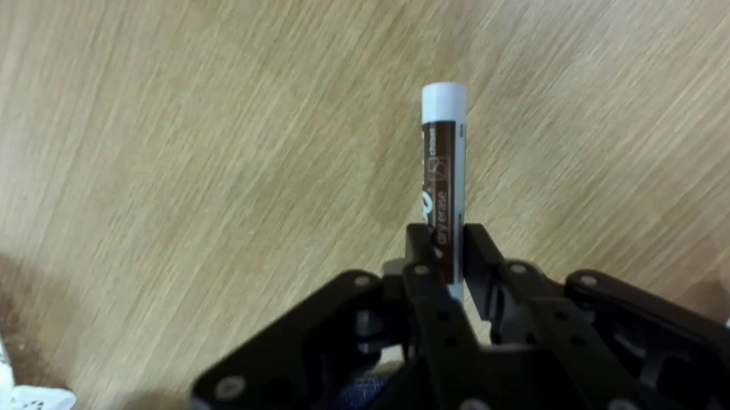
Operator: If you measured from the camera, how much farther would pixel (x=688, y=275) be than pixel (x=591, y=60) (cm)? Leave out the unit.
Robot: 3
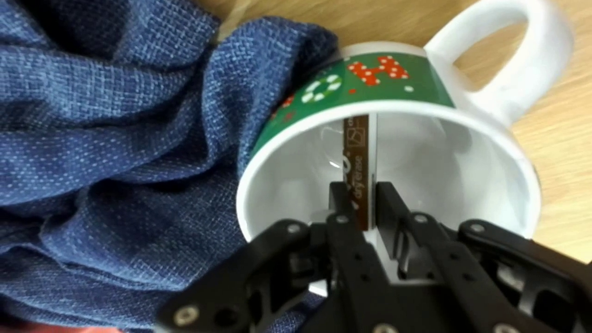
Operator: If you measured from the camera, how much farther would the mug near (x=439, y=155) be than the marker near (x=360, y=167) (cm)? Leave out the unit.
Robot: 3
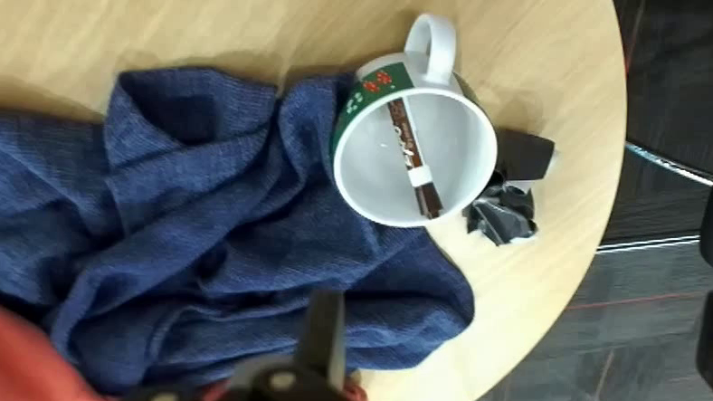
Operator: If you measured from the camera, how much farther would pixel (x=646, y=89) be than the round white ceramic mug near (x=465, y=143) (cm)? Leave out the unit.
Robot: 81
